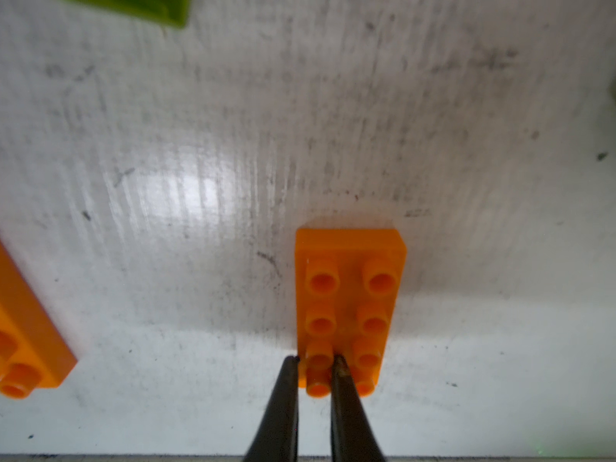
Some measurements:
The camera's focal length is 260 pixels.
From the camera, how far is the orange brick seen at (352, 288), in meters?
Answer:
About 0.079 meters
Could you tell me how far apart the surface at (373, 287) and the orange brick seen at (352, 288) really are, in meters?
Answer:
About 0.006 meters
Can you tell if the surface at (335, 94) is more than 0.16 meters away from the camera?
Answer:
No
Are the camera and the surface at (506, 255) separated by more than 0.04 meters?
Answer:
Yes
